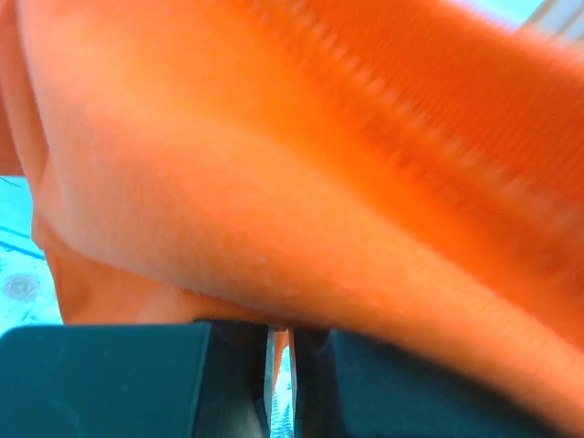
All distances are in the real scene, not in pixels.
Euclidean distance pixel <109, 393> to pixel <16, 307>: 17.9 inches
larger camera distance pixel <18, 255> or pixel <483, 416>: pixel <18, 255>
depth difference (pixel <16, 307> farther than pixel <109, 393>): 13.9 inches
